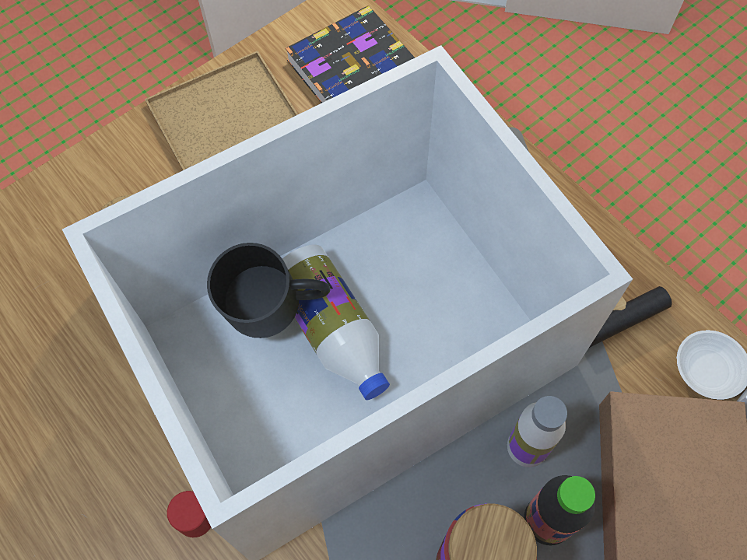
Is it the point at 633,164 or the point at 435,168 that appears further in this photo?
the point at 633,164

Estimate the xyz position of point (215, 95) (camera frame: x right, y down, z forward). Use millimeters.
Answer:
(-203, -238, 1061)

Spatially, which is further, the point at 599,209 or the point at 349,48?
the point at 349,48

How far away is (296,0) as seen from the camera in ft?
6.067

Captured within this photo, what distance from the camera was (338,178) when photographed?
0.889 m

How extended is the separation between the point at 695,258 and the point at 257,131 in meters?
0.991

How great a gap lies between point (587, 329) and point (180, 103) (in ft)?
1.951

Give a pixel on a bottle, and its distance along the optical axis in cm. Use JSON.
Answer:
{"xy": [337, 323], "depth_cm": 85.1}

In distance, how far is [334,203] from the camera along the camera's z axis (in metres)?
0.929

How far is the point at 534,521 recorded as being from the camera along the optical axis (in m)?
0.786

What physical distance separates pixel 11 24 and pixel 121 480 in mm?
1435

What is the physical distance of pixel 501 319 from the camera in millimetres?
925

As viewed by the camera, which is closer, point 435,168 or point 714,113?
point 435,168

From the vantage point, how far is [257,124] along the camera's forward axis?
104.1cm

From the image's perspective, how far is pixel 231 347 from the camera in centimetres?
91.3

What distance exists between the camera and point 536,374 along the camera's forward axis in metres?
0.818

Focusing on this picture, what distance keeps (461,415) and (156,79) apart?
4.332 feet

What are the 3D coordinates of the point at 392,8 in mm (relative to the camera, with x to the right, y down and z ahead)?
(44, -629, 1913)
